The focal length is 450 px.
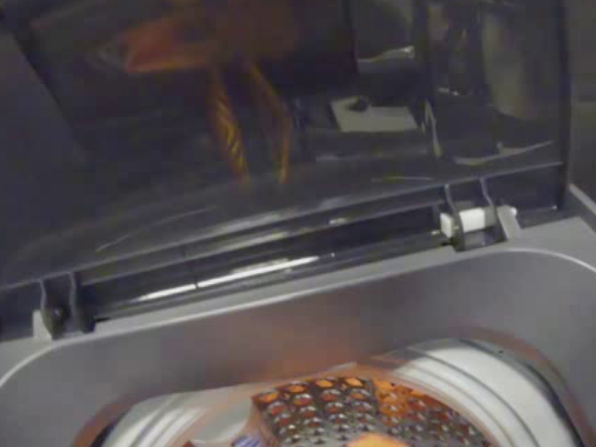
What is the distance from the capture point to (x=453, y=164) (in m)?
0.21

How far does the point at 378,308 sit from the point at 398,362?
0.05 metres

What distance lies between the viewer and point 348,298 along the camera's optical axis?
213 millimetres

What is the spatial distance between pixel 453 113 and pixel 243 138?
0.10 metres

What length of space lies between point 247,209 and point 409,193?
0.259 ft

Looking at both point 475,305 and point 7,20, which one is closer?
point 7,20

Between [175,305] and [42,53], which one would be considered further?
[175,305]

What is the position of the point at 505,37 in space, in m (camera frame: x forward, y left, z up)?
(0.179, -0.095, 0.103)

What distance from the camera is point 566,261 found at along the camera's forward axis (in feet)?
0.65

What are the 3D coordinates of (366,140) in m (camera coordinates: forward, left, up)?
(0.204, -0.031, 0.045)

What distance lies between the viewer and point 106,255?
215 millimetres

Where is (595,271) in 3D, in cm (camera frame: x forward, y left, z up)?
(18.6, -14.5, -2.2)

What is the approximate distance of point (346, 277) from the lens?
0.21 metres

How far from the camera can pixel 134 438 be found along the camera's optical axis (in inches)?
9.18

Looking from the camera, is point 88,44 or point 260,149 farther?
point 260,149

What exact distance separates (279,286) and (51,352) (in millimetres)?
129

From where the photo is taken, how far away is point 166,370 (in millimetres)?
227

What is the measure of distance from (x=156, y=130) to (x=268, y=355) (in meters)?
0.14

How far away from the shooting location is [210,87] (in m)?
0.18

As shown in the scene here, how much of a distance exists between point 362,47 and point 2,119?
161 mm

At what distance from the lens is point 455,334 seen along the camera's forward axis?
0.24 m
